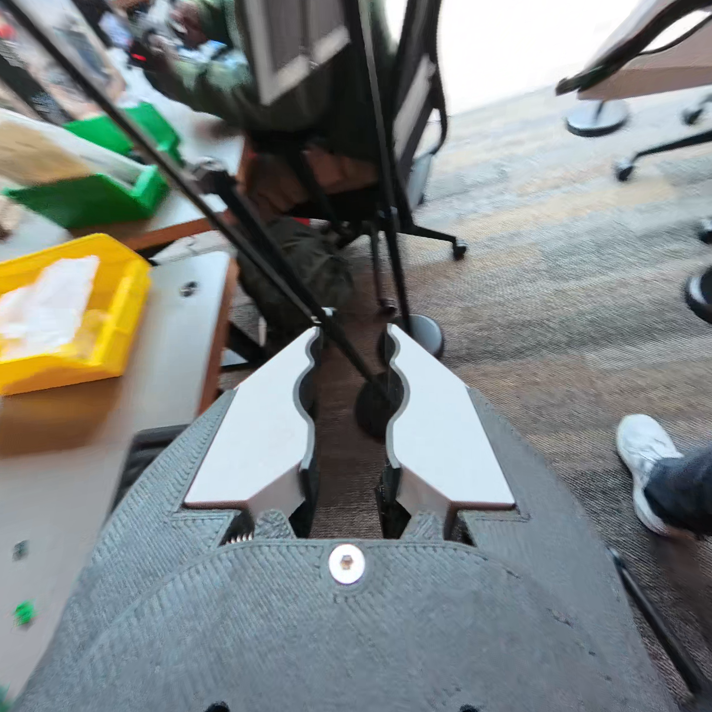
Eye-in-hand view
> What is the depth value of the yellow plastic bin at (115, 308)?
~46 cm
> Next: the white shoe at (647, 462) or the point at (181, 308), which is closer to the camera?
the point at (181, 308)
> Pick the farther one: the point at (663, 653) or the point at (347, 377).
the point at (347, 377)
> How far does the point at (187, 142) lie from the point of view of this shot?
~70 cm
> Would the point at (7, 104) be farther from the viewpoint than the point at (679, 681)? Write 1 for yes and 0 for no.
1
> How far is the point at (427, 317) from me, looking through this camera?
~114 cm
